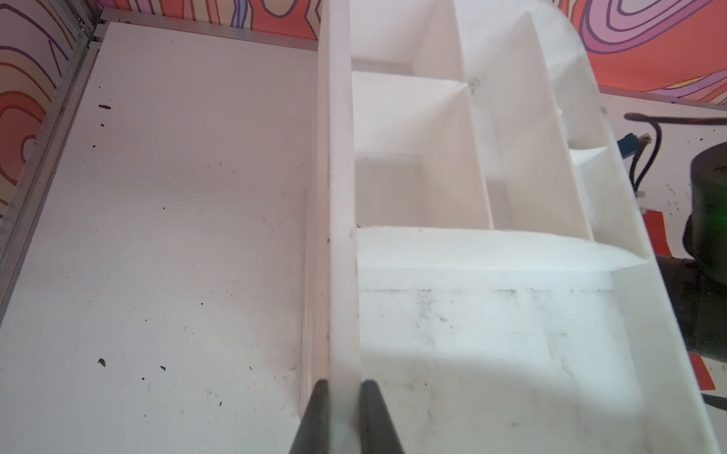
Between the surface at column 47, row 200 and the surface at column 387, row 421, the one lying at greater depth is the surface at column 47, row 200.
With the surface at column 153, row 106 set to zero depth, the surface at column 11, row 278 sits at -6.8 centimeters.
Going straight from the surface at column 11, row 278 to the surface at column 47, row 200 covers 8.0 centimeters.
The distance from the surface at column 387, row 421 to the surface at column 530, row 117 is 17.7 centimeters.
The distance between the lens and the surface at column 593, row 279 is 18.8 centimeters.
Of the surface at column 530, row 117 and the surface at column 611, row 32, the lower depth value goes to the surface at column 530, row 117.
